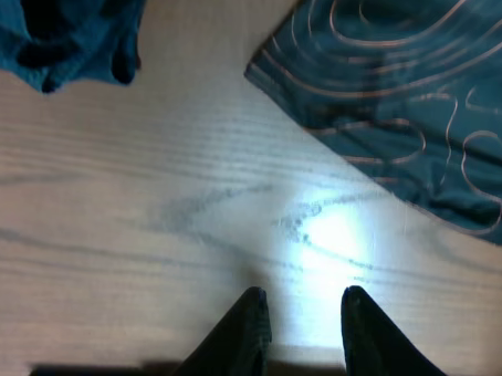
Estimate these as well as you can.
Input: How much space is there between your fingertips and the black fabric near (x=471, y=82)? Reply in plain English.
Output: Straight-line range from the fingertips to the black fabric near (x=471, y=82): 0.212 m.
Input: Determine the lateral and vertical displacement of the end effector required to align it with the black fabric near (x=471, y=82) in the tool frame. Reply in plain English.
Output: The in-plane displacement from the gripper axis to the black fabric near (x=471, y=82) amounts to 0.114 m to the right and 0.023 m up.
